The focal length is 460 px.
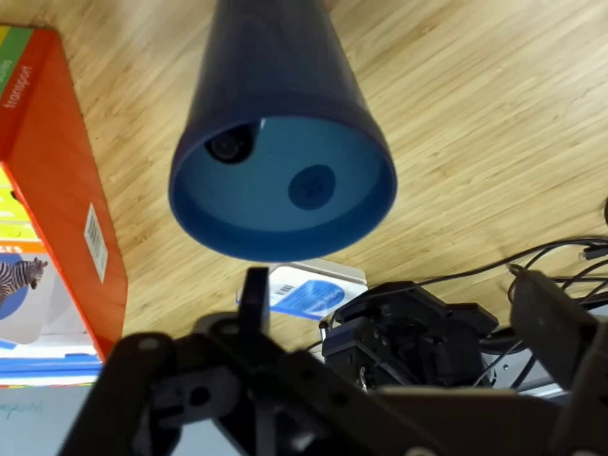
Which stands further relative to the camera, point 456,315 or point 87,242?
point 456,315

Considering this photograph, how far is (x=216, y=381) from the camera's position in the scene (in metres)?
0.11

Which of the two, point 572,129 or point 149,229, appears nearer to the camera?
point 572,129

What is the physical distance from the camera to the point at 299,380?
0.09m

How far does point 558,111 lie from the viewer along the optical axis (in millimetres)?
318

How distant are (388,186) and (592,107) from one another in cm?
22.8

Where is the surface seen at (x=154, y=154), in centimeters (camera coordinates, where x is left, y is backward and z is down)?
(10.3, -32.2, -5.1)

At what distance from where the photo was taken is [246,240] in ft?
0.62

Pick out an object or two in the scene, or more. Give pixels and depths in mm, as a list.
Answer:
- cup (282,234): 196 mm
- white card pack (317,291): 466 mm

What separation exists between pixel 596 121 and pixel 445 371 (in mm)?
296

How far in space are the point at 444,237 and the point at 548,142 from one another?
5.13 inches

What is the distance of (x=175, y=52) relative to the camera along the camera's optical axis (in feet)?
0.85

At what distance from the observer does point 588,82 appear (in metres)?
0.30

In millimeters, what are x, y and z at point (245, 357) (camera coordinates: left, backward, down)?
(13, -103, 29)

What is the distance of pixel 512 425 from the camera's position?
86 millimetres

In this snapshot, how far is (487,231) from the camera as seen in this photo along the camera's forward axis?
0.43 meters

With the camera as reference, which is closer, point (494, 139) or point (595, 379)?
point (595, 379)

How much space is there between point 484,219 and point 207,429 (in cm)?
114.5
